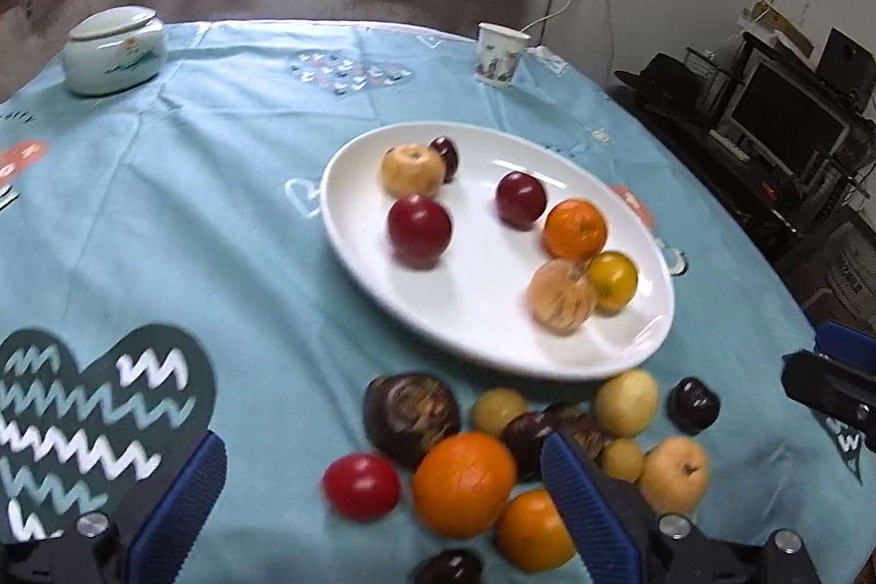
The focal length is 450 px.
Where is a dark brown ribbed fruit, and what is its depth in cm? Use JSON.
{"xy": [413, 418], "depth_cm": 18.9}
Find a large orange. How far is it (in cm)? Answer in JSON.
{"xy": [464, 485], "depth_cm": 16.0}
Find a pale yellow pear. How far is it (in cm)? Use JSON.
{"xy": [674, 474], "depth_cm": 18.3}
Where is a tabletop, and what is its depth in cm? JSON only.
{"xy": [179, 214], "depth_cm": 28.2}
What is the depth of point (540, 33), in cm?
108.1
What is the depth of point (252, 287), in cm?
25.0
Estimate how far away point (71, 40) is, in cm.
35.3
